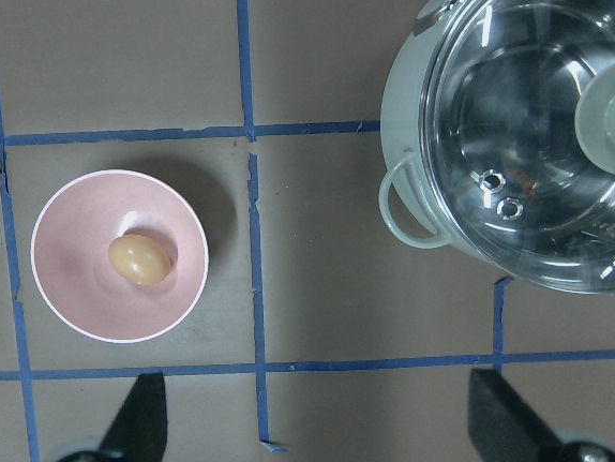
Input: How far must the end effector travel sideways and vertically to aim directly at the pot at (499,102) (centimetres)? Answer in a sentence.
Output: The lateral and vertical move bringing the gripper in line with the pot is 15.0 cm to the right and 11.0 cm up.
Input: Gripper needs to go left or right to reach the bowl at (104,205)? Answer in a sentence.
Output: Horizontally, the bowl at (104,205) is offset from the gripper to the left.
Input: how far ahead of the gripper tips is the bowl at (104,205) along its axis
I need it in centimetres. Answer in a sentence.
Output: The bowl at (104,205) lies ahead of the gripper tips, along the gripper axis, by 31.0 cm.
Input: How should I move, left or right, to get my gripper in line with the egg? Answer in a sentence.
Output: To line up with the egg, the gripper must shift left.
